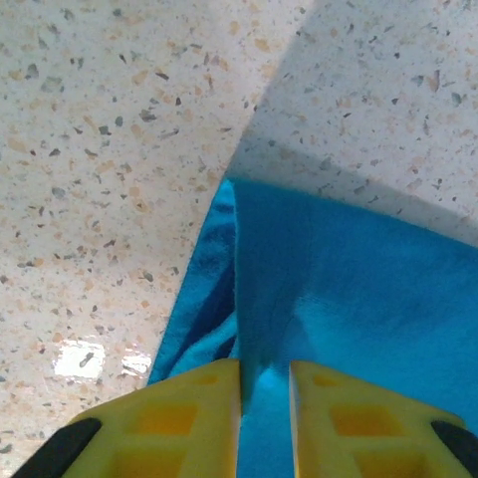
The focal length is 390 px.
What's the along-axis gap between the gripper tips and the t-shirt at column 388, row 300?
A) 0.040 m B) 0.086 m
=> A
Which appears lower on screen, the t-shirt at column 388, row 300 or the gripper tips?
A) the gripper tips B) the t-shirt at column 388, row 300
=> A
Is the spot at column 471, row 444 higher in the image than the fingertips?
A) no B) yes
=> A
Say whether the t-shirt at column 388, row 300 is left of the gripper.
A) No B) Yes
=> A
